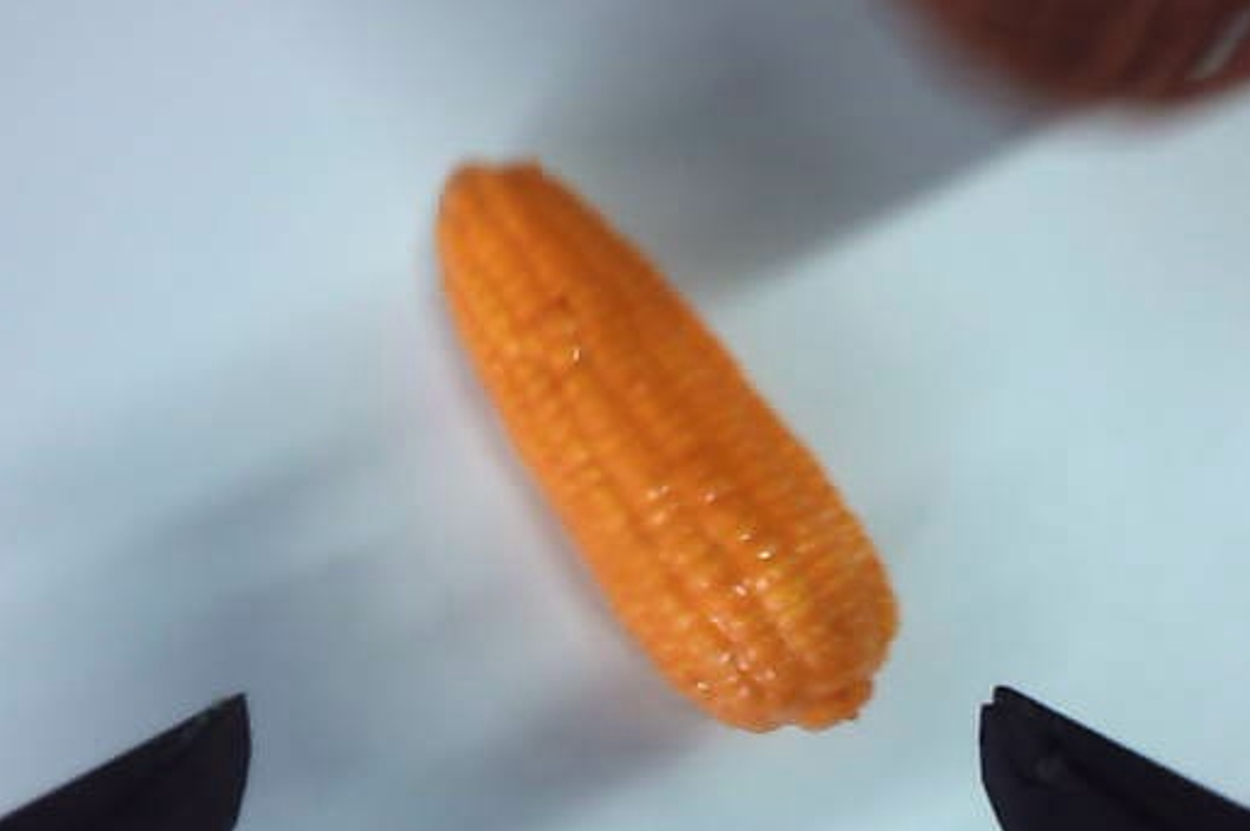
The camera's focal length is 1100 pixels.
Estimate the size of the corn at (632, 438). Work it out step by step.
True span ≈ 13.4 cm
Endpoints: (440, 201), (856, 714)
Span in the image = sqrt((856 - 440)^2 + (714 - 201)^2) = 660 px
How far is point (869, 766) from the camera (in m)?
0.251
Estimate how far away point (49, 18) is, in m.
0.276
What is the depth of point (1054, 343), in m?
0.277
